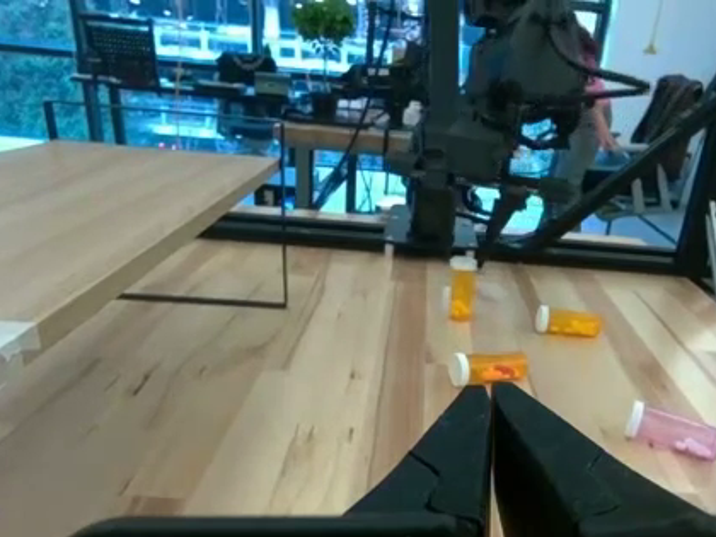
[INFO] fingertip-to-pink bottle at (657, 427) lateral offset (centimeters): right: 15.0
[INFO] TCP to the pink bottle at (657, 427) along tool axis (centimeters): 25.4
